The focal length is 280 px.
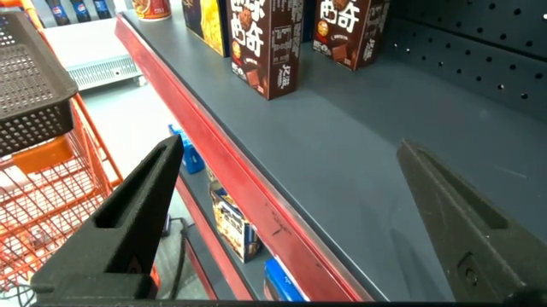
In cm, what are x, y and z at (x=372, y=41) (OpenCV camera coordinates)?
(14.4, -16.3, 40.9)

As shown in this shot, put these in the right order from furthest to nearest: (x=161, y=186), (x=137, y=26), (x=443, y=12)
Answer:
(x=137, y=26) > (x=443, y=12) > (x=161, y=186)

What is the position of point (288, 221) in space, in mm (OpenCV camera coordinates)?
(13, 60, 243)

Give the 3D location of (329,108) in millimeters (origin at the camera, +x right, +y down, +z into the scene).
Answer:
(69, -55, 347)

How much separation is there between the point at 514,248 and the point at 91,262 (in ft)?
0.338

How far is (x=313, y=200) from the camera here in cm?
24.8

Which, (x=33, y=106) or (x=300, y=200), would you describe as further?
(x=33, y=106)

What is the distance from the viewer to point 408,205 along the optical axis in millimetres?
246

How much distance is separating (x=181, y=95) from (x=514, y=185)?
0.386 m

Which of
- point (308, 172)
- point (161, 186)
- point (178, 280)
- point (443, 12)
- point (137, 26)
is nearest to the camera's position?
point (161, 186)

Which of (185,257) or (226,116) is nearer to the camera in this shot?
(226,116)

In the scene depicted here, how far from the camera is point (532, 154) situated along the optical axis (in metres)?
0.296

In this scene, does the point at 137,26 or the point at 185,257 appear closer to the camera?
the point at 137,26

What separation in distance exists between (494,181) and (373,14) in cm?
25.3

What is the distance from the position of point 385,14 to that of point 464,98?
15.9 cm

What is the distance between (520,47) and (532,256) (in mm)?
366

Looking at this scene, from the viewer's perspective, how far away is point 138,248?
0.079 m

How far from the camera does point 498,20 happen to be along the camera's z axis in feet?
1.074

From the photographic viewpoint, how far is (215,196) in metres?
0.559

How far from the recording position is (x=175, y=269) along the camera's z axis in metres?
1.047

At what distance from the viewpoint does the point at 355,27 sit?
386mm

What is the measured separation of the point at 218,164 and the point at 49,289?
271 millimetres

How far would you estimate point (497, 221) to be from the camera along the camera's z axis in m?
0.079
